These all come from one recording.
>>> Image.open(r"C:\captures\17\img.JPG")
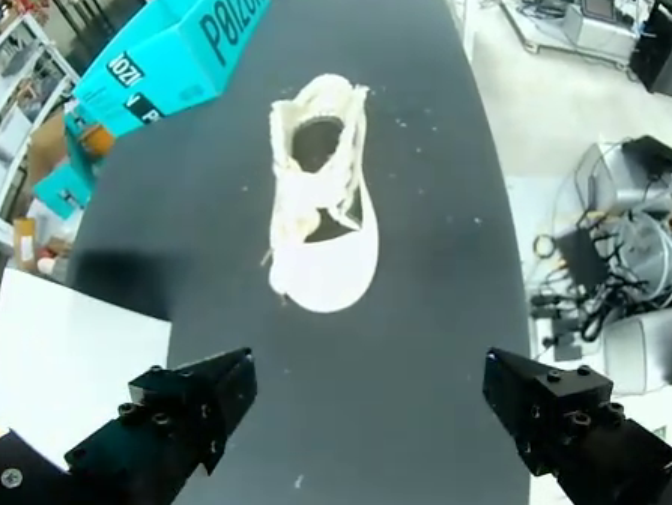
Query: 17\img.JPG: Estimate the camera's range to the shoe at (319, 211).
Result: 25.2cm.
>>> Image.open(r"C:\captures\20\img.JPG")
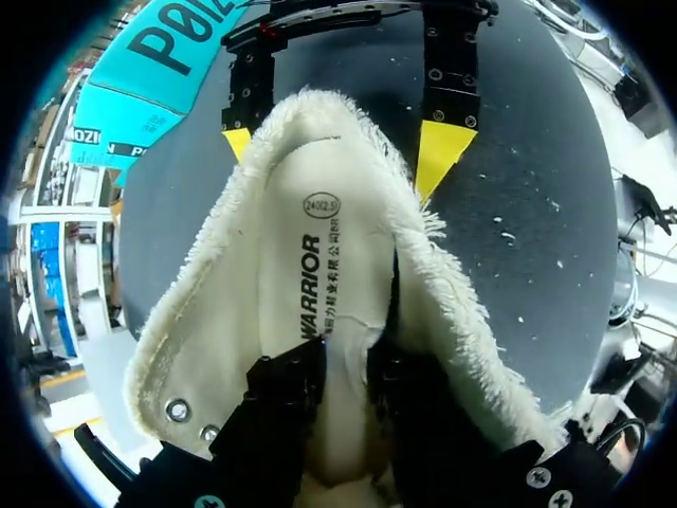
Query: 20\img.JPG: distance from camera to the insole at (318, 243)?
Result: 10.2cm.
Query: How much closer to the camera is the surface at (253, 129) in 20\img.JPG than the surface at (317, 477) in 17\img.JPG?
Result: 14.8cm.
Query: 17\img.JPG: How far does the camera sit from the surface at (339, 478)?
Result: 23.1cm.
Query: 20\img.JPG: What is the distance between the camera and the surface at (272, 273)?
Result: 10.1cm.
